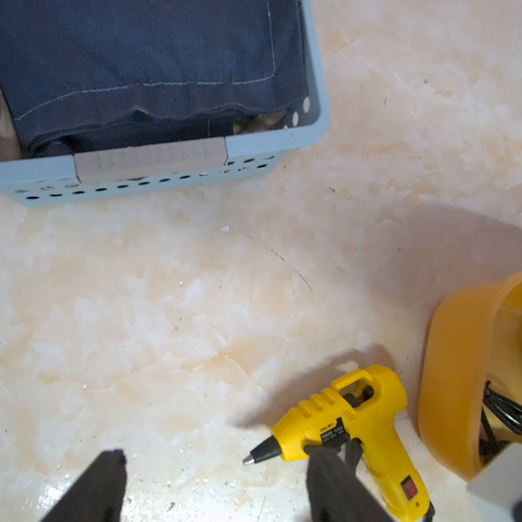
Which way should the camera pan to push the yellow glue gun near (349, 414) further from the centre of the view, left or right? left
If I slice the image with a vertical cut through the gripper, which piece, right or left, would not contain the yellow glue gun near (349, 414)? left
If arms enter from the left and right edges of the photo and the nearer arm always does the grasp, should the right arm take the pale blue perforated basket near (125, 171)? no
